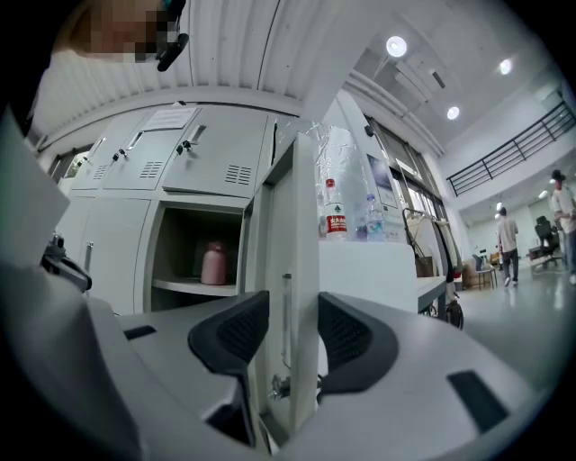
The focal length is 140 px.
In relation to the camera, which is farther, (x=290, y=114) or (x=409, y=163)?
(x=409, y=163)

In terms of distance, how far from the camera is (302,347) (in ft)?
0.28

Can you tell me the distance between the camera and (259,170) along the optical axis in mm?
392

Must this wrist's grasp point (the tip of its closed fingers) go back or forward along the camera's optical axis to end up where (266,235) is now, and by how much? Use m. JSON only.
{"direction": "forward", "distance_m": 0.067}

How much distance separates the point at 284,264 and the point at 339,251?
22.7 centimetres

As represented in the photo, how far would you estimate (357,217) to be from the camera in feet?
1.63

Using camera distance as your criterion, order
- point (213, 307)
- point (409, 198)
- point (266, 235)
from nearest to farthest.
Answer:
point (213, 307) → point (266, 235) → point (409, 198)

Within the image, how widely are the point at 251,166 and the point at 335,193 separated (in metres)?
0.28

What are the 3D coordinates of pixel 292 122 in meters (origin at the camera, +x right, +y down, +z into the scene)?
(0.013, -0.525, 0.577)

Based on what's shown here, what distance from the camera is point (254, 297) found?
0.283 ft

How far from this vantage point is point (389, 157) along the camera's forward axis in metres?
2.29

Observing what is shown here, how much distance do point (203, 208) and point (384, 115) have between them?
15.291ft

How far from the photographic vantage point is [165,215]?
303 millimetres

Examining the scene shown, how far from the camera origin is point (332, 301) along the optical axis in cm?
8.3

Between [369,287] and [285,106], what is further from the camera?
[285,106]

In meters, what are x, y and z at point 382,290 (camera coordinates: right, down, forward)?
(0.270, 0.184, 0.331)

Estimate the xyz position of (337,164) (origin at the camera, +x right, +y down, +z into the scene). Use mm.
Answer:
(209, -282, 558)

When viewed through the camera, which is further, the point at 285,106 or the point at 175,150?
the point at 285,106

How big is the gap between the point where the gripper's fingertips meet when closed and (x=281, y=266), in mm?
35

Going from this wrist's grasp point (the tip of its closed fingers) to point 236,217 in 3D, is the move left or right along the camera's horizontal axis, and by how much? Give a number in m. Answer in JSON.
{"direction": "left", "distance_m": 0.158}

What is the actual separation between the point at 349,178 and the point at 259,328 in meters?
0.61

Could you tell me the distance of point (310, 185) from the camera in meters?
0.12

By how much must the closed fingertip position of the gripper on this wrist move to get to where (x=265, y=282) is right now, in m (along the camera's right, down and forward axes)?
(-0.023, 0.014, 0.052)

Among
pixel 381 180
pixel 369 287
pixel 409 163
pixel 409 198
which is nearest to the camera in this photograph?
pixel 369 287

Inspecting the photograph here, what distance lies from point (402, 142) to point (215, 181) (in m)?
5.39

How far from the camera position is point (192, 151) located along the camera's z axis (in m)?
0.33

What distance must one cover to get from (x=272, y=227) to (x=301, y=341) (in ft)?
0.41
